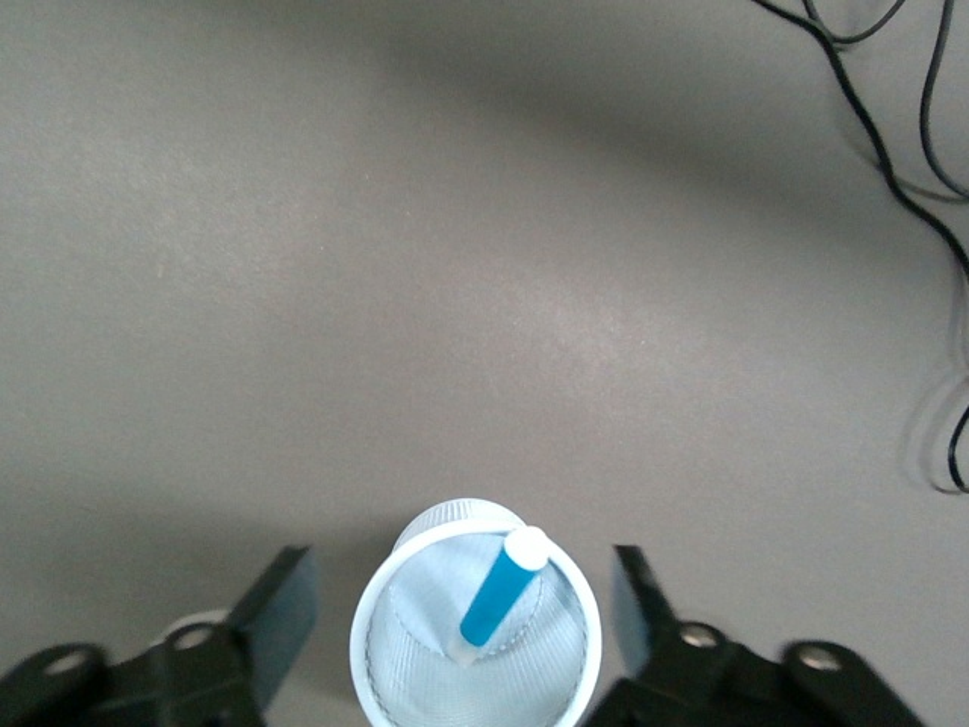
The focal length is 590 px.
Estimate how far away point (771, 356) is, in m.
0.34
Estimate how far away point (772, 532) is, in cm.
32.6
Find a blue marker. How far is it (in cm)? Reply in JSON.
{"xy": [523, 556], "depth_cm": 20.2}
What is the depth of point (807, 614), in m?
0.32
